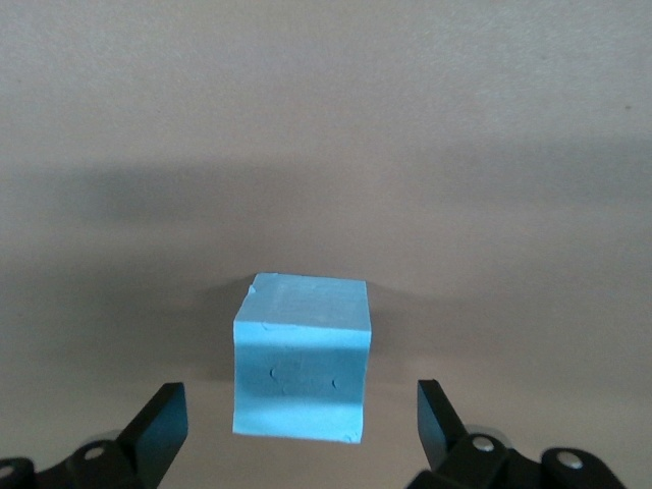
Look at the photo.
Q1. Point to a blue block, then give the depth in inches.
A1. (302, 356), 6.2 in

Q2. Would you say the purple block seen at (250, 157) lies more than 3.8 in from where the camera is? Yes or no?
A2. Can't see any purple block.

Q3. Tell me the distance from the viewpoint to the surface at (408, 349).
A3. 9.1 in.

